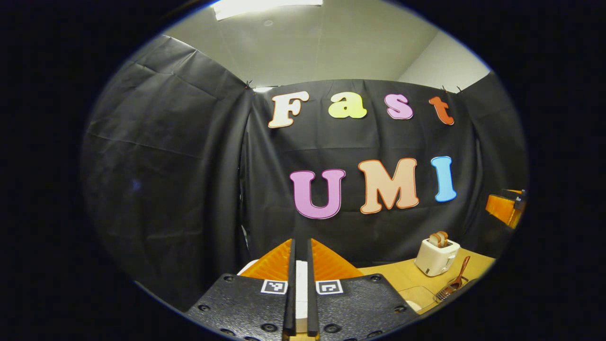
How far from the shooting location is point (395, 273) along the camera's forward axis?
0.431m

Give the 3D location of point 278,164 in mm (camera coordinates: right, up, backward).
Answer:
(-138, 53, -867)

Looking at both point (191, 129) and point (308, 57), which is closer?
point (191, 129)

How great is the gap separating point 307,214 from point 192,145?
0.674 m

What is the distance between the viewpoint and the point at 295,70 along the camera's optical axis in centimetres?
164.0

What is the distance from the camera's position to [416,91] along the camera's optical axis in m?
0.724

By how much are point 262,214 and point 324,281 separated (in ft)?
2.677

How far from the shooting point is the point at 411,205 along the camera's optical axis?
0.626 metres

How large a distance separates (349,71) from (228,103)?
1.836 meters

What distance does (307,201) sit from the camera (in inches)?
29.99

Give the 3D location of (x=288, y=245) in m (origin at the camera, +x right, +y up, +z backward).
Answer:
(-0.013, -0.079, -0.129)

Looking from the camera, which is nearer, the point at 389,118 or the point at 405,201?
the point at 405,201

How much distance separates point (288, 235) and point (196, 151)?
0.663 m

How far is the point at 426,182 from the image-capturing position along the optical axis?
2.041ft

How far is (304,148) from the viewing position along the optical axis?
841 mm

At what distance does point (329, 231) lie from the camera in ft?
2.301

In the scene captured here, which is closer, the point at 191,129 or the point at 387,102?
the point at 191,129
